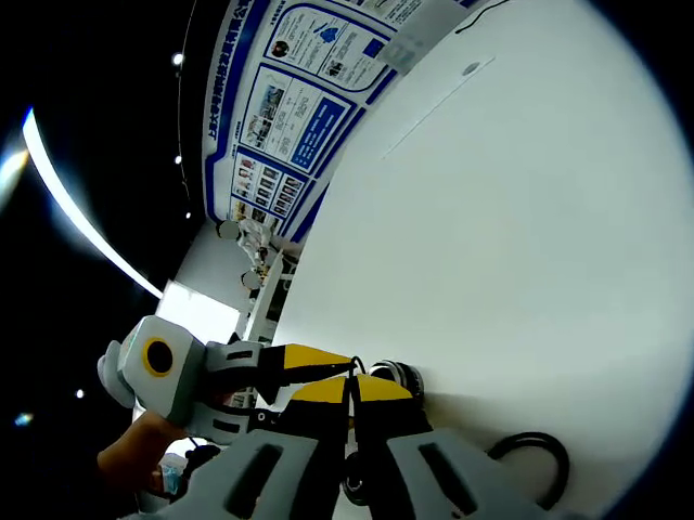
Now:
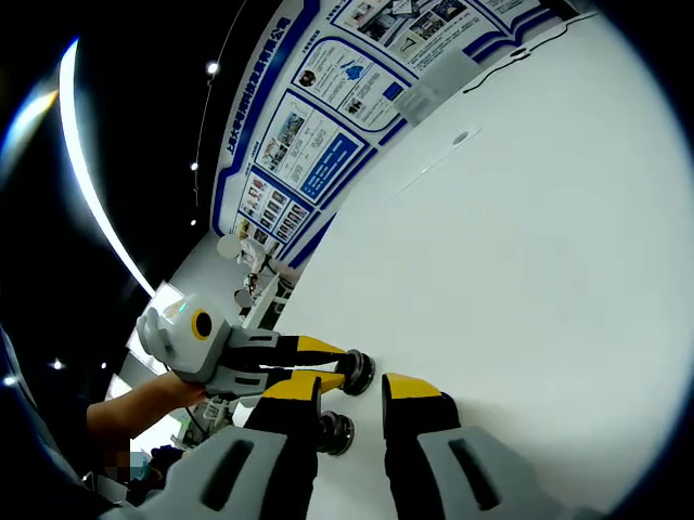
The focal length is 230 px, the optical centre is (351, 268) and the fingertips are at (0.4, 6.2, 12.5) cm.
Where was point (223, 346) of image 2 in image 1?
[198, 373]
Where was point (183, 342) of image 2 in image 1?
[143, 385]
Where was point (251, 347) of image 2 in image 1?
[229, 369]
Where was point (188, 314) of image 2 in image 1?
[138, 350]
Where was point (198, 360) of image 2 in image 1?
[166, 402]
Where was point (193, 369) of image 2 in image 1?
[163, 414]
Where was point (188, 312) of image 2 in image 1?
[137, 348]
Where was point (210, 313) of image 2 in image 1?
[168, 340]
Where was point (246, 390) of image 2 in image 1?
[226, 438]
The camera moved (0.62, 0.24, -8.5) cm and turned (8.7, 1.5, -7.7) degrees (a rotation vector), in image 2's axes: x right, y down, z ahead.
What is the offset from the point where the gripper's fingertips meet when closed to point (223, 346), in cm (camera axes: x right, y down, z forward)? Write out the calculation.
Same point in image 1: (198, 373)
Lens distortion: too large to triangulate
Depth by eye: about 20.1 cm
Right of the camera: about -13.1 cm
Down from the camera: about 8.0 cm
From the fingertips = (right, down, depth) - fingertips = (-13.1, 8.0, 20.1) - (0.4, 6.2, 12.5) = (-13.5, 1.8, 7.6) cm
Between the fingers? no
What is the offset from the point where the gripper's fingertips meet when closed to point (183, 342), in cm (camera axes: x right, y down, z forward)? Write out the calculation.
Same point in image 1: (143, 385)
Lens distortion: too large to triangulate
Depth by eye: about 15.0 cm
Right of the camera: about -14.3 cm
Down from the camera: about 6.4 cm
From the fingertips = (right, down, depth) - fingertips = (-14.3, 6.4, 15.0) - (0.4, 6.2, 12.5) = (-14.7, 0.2, 2.5) cm
Between the fingers? no
